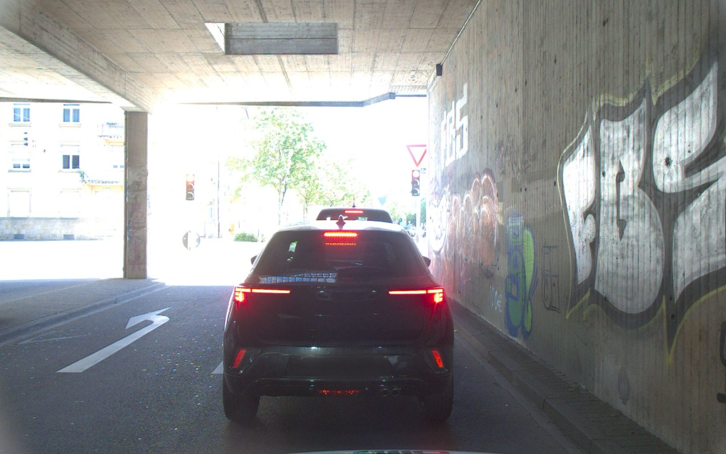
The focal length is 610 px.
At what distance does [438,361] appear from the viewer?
435 centimetres

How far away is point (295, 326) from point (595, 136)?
3103 millimetres

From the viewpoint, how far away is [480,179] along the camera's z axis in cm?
990

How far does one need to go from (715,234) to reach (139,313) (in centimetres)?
897

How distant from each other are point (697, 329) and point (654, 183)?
104 centimetres

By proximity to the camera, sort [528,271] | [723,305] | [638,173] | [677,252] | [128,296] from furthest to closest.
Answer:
[128,296] → [528,271] → [638,173] → [677,252] → [723,305]

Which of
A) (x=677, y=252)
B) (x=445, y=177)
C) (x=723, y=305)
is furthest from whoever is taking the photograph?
(x=445, y=177)

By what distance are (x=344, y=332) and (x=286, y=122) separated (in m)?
51.6

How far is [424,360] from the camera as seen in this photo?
4375 mm

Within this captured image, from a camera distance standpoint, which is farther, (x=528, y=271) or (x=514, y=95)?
(x=514, y=95)

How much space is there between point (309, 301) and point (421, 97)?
13262 mm

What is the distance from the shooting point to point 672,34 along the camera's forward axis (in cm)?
416

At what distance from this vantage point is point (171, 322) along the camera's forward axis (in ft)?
31.0

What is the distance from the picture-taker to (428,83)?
15342 millimetres

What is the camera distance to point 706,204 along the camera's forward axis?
3.77 m

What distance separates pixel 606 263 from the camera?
519cm

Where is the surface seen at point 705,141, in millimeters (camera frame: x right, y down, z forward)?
(2088, -482, 3782)

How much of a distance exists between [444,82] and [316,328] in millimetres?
10258

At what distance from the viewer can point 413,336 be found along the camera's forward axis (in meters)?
4.35

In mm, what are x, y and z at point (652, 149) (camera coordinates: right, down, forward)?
(2072, -514, 4459)

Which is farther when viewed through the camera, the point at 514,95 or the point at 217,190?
the point at 217,190

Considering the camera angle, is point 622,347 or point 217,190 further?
point 217,190

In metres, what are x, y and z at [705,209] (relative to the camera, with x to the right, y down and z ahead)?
(2.08, -0.08, 3.78)
